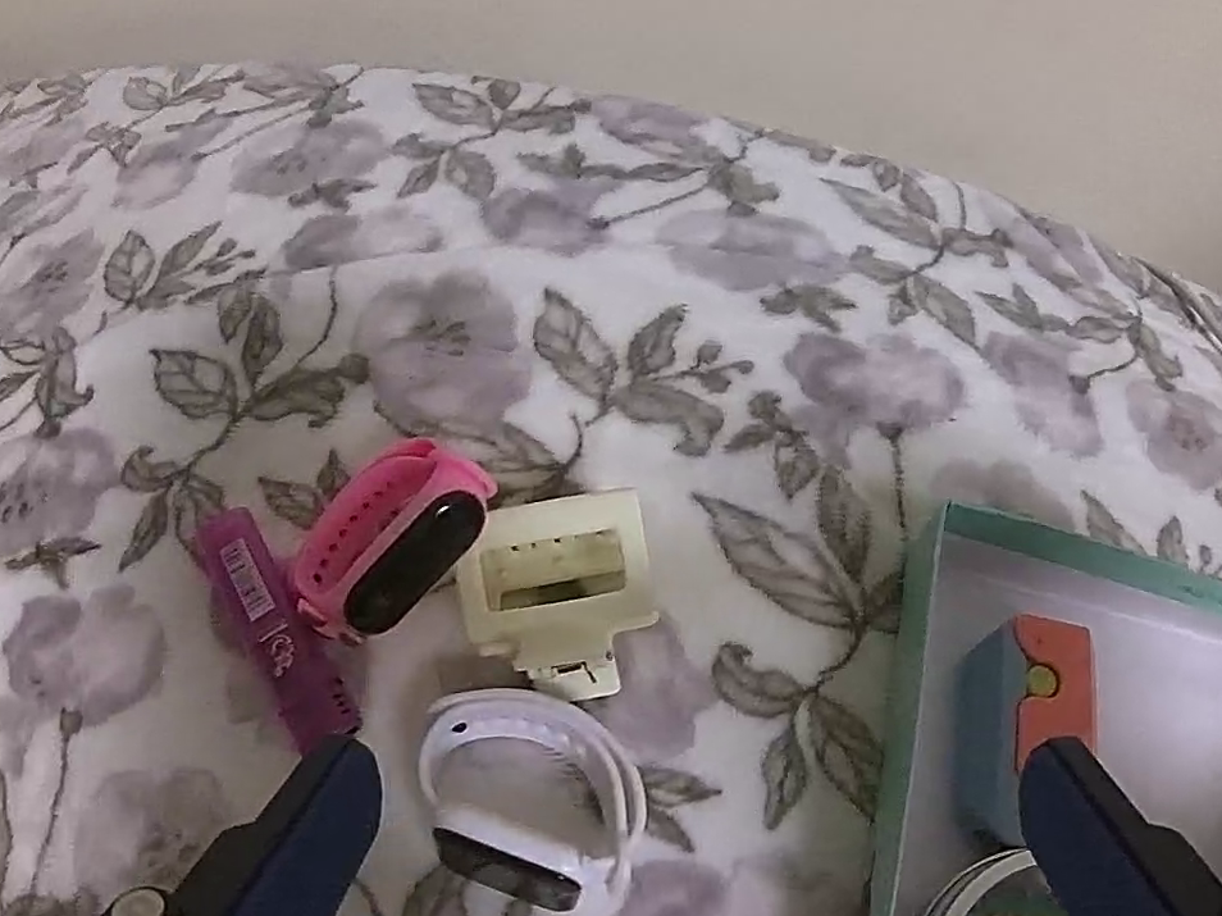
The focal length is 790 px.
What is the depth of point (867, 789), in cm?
21.1
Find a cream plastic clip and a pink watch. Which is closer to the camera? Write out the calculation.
Cream plastic clip: at (552, 580), depth: about 20.5 cm
Pink watch: at (402, 523), depth: about 18.4 cm
Comparison: 18.4 < 20.5
Closer: pink watch
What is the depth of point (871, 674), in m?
0.229
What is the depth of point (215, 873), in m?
0.072
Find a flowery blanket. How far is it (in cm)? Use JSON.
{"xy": [40, 326], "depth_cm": 24.3}
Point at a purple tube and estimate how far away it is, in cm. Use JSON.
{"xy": [317, 707], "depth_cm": 18.8}
